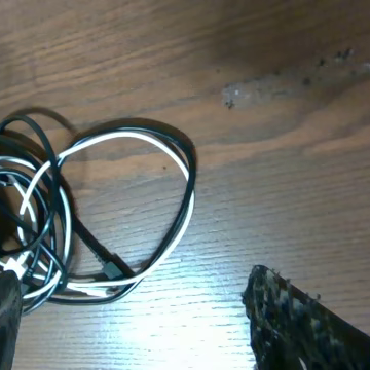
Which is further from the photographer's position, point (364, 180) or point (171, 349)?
point (171, 349)

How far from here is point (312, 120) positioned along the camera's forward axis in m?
0.213

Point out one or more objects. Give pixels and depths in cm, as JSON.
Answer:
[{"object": "small dark plug", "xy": [109, 269], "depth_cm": 23.4}]

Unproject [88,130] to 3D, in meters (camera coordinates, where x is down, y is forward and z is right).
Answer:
(-0.039, 0.229, -0.068)

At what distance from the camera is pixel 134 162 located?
0.228 m

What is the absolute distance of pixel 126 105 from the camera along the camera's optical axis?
22.5 centimetres

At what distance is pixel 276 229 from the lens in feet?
0.728

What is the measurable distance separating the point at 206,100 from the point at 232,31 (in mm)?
44

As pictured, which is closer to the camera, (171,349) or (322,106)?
(322,106)

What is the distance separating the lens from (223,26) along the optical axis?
0.213 metres

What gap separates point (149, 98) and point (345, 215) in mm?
140

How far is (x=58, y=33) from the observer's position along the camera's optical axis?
225 millimetres

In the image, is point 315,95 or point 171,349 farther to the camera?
point 171,349

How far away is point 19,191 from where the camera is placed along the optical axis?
23.6 centimetres

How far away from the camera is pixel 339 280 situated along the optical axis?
22.1cm

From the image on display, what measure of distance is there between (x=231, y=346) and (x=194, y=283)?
4.9 cm

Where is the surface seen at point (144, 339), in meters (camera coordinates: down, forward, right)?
(0.112, 0.240, -0.030)

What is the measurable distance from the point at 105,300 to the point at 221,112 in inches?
6.09
